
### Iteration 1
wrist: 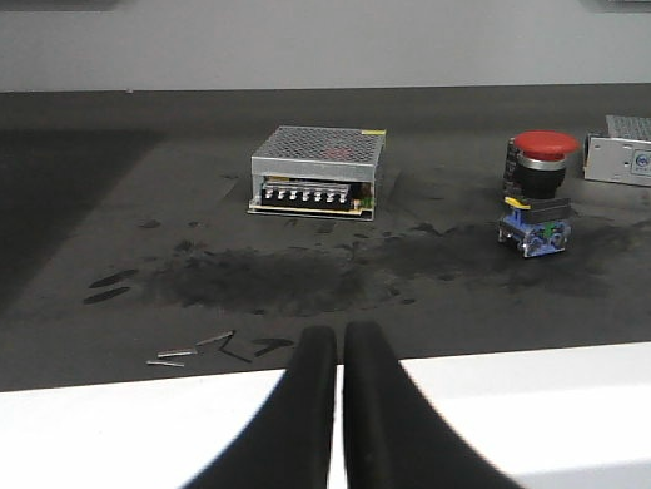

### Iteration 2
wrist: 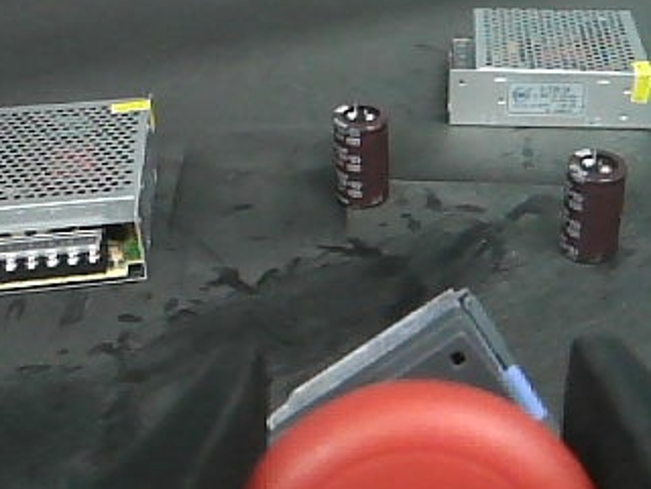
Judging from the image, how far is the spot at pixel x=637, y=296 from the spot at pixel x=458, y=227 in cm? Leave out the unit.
10.3
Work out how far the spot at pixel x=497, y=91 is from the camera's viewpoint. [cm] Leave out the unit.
60.6
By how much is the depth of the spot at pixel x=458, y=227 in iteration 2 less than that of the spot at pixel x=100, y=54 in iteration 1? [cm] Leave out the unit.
36.1
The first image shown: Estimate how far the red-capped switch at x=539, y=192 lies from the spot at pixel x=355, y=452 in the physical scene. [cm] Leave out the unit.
33.5
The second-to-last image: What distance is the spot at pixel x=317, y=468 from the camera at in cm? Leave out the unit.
7.4
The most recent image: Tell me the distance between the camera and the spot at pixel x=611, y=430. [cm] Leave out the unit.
9.7
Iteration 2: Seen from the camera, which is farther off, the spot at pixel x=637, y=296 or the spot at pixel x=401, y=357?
spot at pixel x=637, y=296
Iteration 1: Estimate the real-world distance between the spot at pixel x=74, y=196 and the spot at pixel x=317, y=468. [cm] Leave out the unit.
48.7
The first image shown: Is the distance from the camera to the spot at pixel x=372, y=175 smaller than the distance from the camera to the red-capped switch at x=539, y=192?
No.
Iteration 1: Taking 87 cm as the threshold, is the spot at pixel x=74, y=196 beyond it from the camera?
No.
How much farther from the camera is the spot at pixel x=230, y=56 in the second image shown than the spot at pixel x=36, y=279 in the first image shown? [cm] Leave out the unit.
34.4
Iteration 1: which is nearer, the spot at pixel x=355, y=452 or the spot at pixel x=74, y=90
spot at pixel x=355, y=452
